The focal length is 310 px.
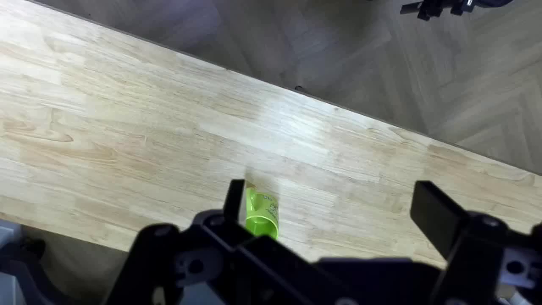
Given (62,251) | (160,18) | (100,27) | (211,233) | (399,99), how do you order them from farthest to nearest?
(62,251), (399,99), (160,18), (100,27), (211,233)

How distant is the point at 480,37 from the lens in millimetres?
1212

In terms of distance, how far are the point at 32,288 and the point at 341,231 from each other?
1.626 m

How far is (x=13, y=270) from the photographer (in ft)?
4.990

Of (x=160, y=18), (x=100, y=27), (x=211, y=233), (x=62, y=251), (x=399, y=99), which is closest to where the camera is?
(x=211, y=233)

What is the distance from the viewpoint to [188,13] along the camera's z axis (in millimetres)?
1216

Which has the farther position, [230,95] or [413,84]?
[413,84]

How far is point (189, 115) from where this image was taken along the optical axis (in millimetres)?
640

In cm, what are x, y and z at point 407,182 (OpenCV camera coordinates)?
(30.1, 6.4, 69.4)

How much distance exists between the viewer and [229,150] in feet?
2.195

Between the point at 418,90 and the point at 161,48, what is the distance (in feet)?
3.549

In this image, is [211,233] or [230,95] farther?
[230,95]

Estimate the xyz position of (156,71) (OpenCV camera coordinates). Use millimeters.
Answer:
(-228, -161, 607)

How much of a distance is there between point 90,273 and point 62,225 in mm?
1217

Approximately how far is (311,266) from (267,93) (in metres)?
0.557

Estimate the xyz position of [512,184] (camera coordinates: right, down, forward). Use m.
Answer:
(0.532, 0.066, 0.691)

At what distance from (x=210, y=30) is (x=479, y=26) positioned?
3.419 feet

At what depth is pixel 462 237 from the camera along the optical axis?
0.098 metres

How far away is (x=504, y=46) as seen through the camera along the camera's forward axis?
1.223 meters

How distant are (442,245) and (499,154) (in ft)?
5.179

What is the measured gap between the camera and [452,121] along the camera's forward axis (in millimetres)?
1341

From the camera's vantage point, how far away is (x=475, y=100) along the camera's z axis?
1.305 m

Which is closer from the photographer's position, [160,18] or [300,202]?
[300,202]
